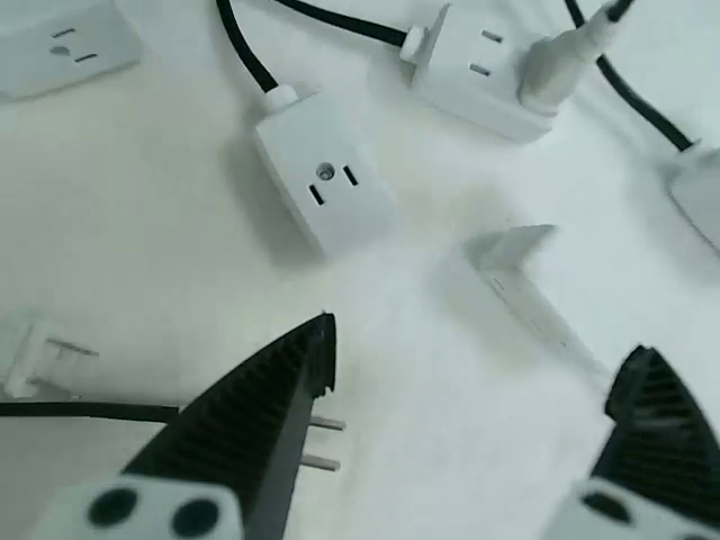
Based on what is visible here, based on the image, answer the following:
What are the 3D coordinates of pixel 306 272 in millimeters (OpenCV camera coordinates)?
(-16, 3, 170)

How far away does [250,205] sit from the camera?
0.554 ft

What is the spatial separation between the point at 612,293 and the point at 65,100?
0.193 meters

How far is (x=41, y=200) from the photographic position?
0.163 m

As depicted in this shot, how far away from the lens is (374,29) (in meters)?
0.180

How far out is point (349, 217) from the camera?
15.7 cm

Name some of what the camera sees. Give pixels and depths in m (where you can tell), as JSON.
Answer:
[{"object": "outlet socket", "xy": [325, 186], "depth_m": 0.158}, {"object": "black cable", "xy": [241, 52]}, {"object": "white plug", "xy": [557, 56], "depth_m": 0.154}]

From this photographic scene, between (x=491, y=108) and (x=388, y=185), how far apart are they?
42 mm

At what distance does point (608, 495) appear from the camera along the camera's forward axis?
75 millimetres

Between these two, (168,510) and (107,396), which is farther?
(107,396)

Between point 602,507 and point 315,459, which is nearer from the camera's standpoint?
point 602,507

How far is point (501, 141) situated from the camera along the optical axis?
179 mm

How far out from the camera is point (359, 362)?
0.170 m

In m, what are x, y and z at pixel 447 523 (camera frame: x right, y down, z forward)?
(0.031, 0.086, 0.170)

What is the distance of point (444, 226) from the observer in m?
0.174

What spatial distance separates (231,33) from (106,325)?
104 millimetres

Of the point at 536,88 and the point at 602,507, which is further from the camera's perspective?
the point at 536,88

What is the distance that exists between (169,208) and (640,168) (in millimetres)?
163
